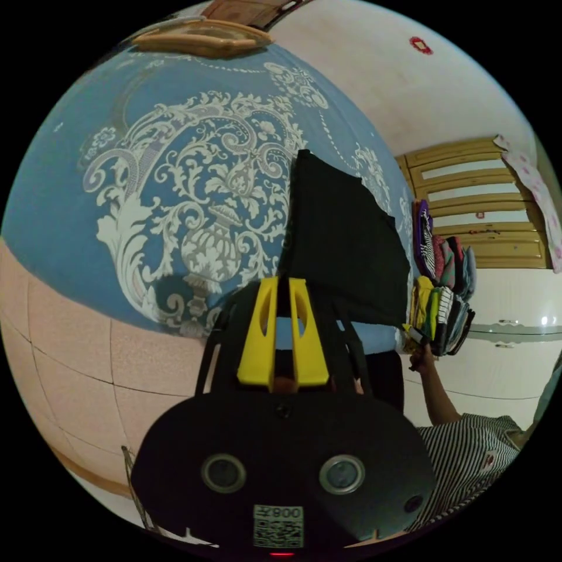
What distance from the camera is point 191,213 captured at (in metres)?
0.167

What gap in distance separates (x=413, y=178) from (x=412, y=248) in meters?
1.818

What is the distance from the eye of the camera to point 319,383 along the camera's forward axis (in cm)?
6.1

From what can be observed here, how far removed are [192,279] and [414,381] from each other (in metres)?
1.789

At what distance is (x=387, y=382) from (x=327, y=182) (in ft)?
2.181

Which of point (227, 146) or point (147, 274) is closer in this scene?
point (147, 274)

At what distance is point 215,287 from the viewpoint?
0.610 ft

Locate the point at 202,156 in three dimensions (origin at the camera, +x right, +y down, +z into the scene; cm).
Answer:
(-10.9, -17.7, 16.6)

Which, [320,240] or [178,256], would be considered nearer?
[178,256]

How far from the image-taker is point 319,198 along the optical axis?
264 millimetres

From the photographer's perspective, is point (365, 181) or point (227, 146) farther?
point (365, 181)

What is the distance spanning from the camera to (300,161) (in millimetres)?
245

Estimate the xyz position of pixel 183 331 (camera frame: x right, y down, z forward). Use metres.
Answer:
(-0.119, 0.053, 0.174)

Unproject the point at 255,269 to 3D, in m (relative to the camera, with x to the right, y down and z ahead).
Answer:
(-0.036, -0.023, 0.218)

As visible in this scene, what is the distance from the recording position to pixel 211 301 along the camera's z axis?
0.602 ft

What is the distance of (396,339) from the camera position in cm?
56.3

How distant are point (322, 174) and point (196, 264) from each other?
27.8 cm

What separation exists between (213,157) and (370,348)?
0.567m

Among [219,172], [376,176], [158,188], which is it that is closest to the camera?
[158,188]

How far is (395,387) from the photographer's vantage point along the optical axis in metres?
0.464

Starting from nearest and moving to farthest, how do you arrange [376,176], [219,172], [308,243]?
[219,172]
[308,243]
[376,176]

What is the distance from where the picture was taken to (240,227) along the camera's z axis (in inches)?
8.14

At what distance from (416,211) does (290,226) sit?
0.991 m
